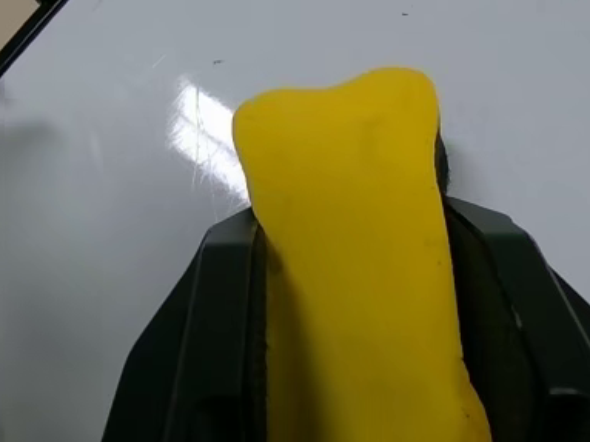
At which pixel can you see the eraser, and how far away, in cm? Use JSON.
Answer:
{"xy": [356, 265], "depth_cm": 8.3}

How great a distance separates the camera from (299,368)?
0.267ft

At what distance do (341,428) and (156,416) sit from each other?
26mm

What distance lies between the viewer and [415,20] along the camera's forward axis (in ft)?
0.393

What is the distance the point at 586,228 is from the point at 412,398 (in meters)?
0.049

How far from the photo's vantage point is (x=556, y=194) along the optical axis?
0.347 feet

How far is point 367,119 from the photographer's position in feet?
0.311

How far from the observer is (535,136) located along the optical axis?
0.358 feet

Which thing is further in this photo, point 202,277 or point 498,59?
point 498,59

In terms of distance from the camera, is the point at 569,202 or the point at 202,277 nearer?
the point at 202,277

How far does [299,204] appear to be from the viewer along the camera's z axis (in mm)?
90

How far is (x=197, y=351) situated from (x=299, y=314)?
21 mm

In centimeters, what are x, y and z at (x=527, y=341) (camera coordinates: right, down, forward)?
(2.5, 1.3, 6.6)

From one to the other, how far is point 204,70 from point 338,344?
7.2cm

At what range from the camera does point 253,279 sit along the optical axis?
0.077 metres

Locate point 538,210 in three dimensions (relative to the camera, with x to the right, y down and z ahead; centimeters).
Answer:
(4.2, -0.2, 10.6)

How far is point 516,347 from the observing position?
68mm
